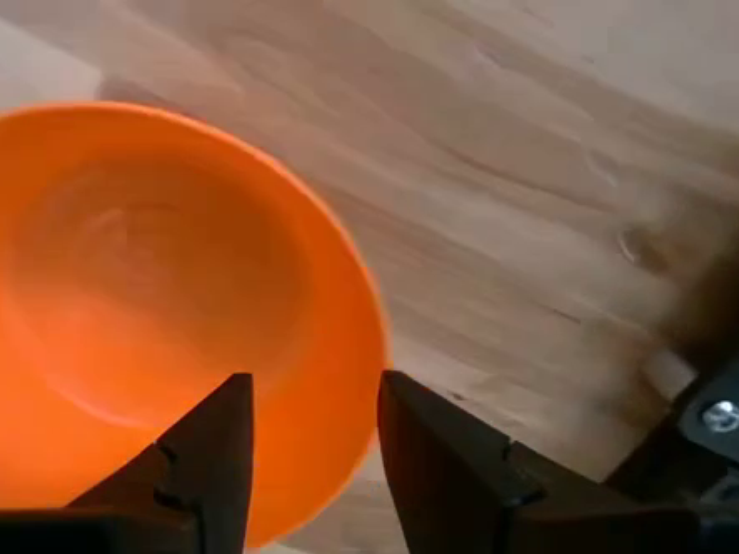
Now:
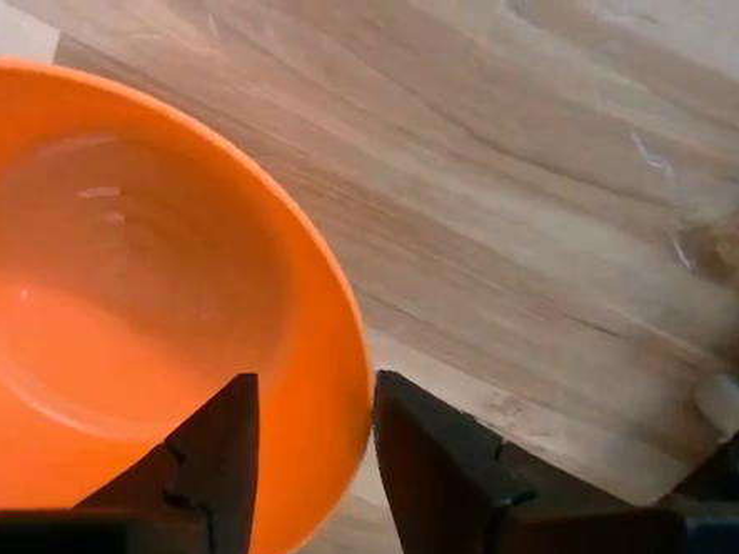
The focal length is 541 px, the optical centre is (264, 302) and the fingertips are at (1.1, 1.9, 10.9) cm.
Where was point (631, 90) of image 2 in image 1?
[580, 118]
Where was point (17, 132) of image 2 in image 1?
[69, 158]
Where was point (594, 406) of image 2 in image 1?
[562, 383]
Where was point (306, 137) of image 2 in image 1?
[314, 157]
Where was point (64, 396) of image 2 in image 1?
[97, 392]
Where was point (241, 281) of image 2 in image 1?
[258, 282]
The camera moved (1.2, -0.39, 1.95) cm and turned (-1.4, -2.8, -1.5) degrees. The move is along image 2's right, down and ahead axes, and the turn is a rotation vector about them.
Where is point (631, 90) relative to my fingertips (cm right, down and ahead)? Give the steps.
Same point in image 1: (580, 118)
Lens distortion: small
Without the rotation = (580, 118) rotated by (1.4, 2.8, 1.5) degrees = (625, 106)
Disparity in y = 106 − 90 = 16 px
Pixels from centre = 106 − 302 = -196 px
Depth = (focal length × move down − pixels from centre × move ahead) / disparity = (541 × (-0.39) − (-196) × 1.95) / 16 = (-210.99 − (-382.2)) / 16 = 171.21 / 16 = 10.7 cm
Right of the camera = (x − centre x) × depth / focal length = (631 − 264) × 10.7 / 541 = 7.3 cm
Down from the camera = (y − centre y) × depth / focal length = (90 − 302) × 10.7 / 541 = -4.2 cm
From the fingertips = (right, down, depth) − fingertips = (7.3, -4.2, 10.7) − (1.1, 1.9, 10.9) = (6.2, -6.1, -0.2) cm
Between the fingers? no
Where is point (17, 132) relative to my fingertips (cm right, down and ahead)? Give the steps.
Same point in image 1: (69, 158)
Lens distortion: small
Without the rotation = (69, 158) rotated by (1.4, 2.8, 1.5) degrees = (101, 142)
Disparity in x = 101 − 17 = 84 px
Pixels from centre = 101 − 264 = -163 px
Depth = (focal length × move right − pixels from centre × move ahead) / disparity = (541 × 1.2 − (-163) × 1.95) / 84 = (649.2 − (-317.85)) / 84 = 967.05 / 84 = 11.5 cm
Right of the camera = (x − centre x) × depth / focal length = (17 − 264) × 11.5 / 541 = -5.3 cm
Down from the camera = (y − centre y) × depth / focal length = (132 − 302) × 11.5 / 541 = -3.6 cm
From the fingertips = (right, down, depth) − fingertips = (-5.3, -3.6, 11.5) − (1.1, 1.9, 10.9) = (-6.4, -5.5, 0.6) cm
Between the fingers? no
